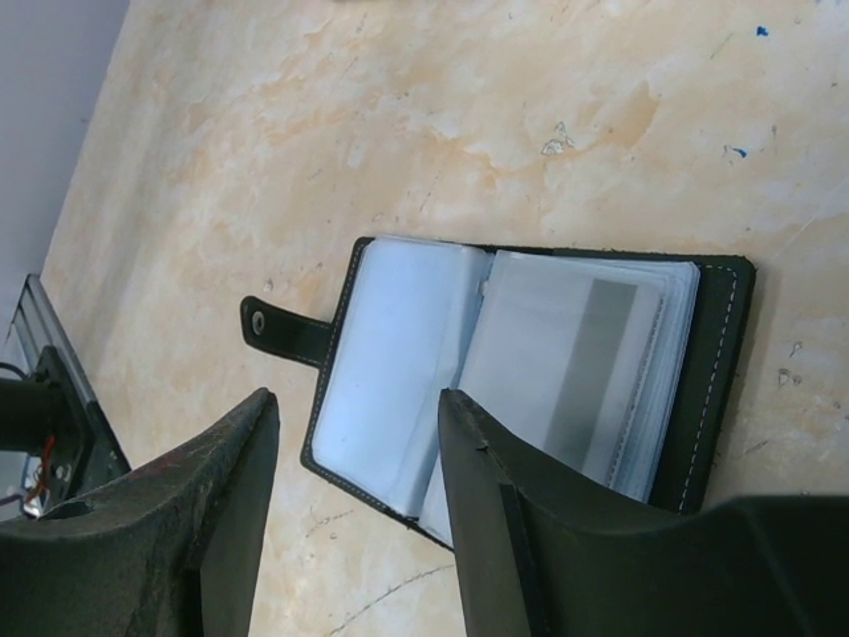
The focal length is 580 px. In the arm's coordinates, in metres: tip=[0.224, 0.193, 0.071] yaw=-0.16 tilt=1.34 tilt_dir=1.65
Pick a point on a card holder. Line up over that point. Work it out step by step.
Card holder: pixel (295, 337)
Spot straight below the gripper: (496, 431)
Error right in the picture ~ -0.092 m
Error up in the picture ~ 0.052 m
Picture right, in the arm's axes = (cos(yaw), sin(yaw)) = (cos(-0.16), sin(-0.16)) = (0.987, -0.159)
Picture up, in the arm's axes = (-sin(yaw), cos(yaw)) = (0.159, 0.987)
Move = error right * picture right + error up * picture up = -0.092 * (0.987, -0.159) + 0.052 * (0.159, 0.987) = (-0.083, 0.066) m
Target = tip + move = (0.224, 0.193) + (-0.083, 0.066) = (0.141, 0.259) m
Length of the move = sqrt((-0.083)**2 + 0.066**2) = 0.106 m
Already lined up (within 0.02 m)? 0.106 >= 0.02, so no
